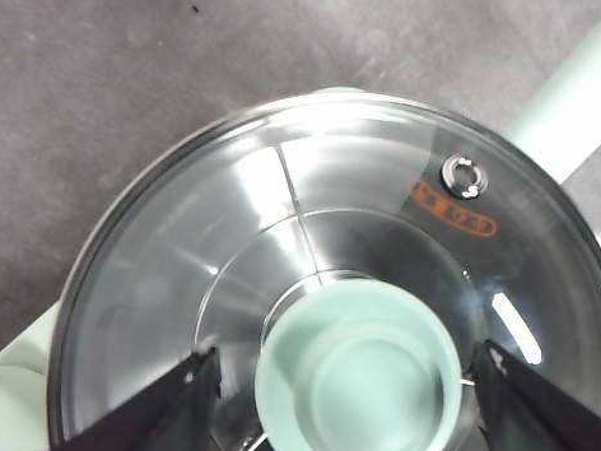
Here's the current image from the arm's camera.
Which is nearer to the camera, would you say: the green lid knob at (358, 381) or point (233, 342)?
Between the green lid knob at (358, 381) and point (233, 342), the one that comes first in depth is the green lid knob at (358, 381).
